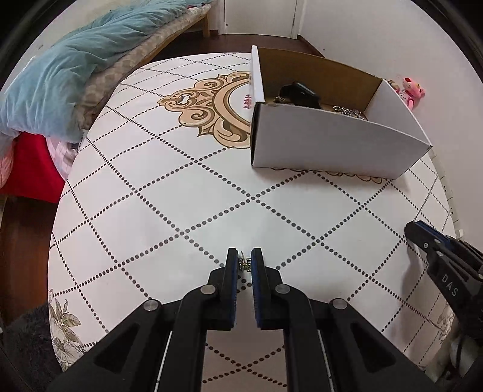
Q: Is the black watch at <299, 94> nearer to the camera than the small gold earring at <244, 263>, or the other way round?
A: the small gold earring
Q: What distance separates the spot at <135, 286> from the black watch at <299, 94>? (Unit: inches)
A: 9.8 inches
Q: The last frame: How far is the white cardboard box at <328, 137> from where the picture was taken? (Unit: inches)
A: 4.7 inches
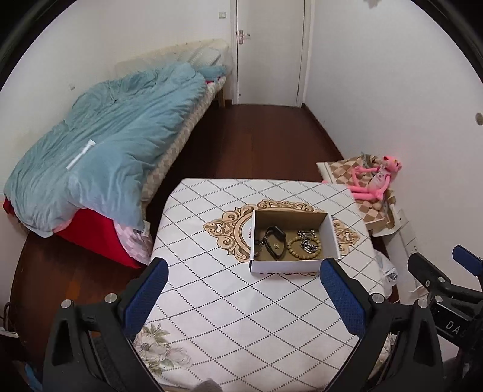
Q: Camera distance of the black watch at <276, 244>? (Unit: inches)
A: 16.7 inches
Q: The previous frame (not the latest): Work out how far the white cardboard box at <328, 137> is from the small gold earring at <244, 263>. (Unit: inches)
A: 4.4 inches
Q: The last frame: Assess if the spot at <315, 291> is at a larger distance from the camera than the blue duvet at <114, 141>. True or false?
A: false
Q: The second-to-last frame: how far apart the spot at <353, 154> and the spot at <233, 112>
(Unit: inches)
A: 5.4 inches
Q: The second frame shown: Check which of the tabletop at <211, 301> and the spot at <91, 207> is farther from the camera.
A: the spot at <91, 207>
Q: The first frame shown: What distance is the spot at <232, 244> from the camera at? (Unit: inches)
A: 5.3 inches
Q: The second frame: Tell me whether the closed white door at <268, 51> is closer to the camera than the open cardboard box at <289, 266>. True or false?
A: false
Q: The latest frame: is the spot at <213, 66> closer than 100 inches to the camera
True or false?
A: true
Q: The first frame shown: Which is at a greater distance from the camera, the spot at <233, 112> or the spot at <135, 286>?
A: the spot at <233, 112>
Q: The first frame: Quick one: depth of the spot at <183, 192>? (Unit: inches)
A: 5.9 inches
